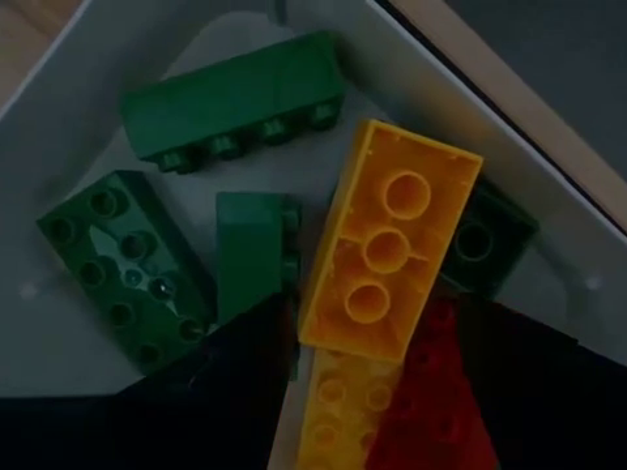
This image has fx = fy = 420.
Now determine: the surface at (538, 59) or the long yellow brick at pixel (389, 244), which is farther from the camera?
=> The surface at (538, 59).
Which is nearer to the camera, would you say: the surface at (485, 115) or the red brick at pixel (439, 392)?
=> The surface at (485, 115).
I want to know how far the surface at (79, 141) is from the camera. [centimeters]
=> 16.1 centimeters.
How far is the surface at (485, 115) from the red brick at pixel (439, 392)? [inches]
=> 3.3 inches.
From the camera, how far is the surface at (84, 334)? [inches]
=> 6.7 inches.
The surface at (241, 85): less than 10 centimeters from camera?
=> No.
